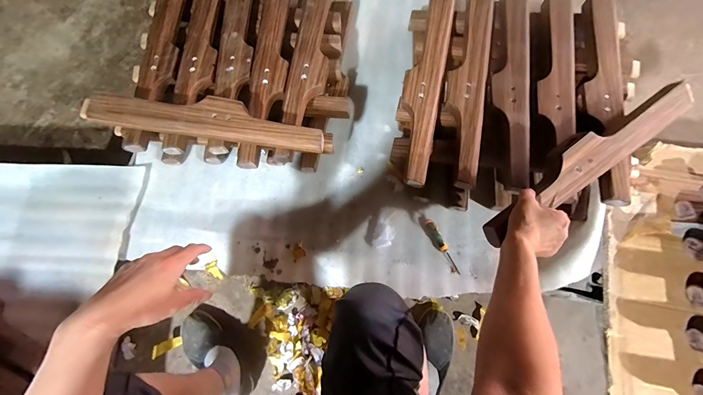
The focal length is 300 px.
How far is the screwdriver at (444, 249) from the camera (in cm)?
68.6
